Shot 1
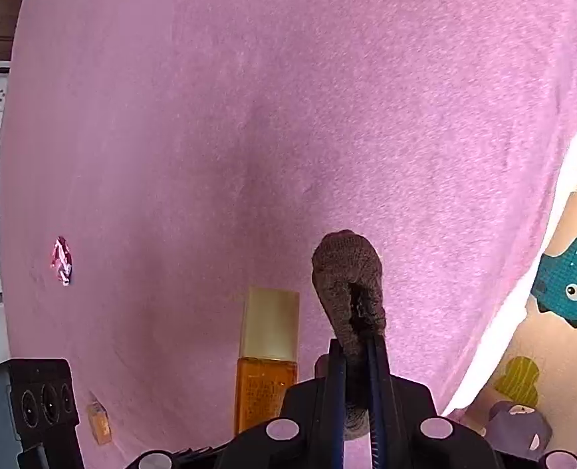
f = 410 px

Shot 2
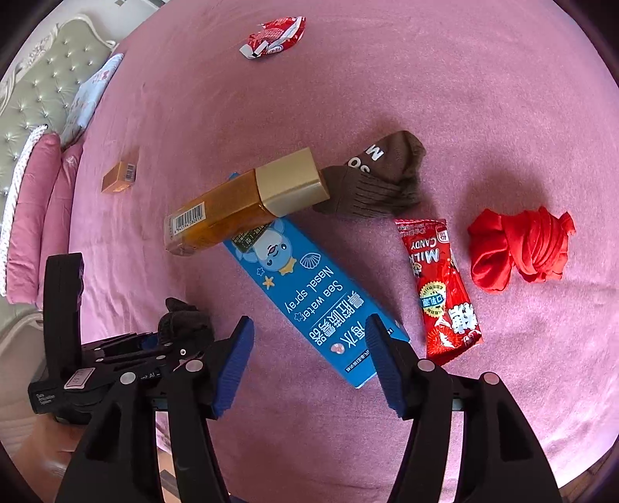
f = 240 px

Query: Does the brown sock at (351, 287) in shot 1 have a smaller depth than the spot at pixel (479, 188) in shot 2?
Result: yes
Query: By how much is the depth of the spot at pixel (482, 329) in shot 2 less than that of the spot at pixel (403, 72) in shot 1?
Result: 7.8 cm
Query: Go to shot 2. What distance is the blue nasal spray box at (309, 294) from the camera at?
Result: ~14.3 cm
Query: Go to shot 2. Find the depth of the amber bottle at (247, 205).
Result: ~13.1 cm
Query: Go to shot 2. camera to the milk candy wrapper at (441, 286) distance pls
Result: ~13.4 cm
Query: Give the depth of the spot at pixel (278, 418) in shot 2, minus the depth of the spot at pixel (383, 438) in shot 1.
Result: 12.1 cm
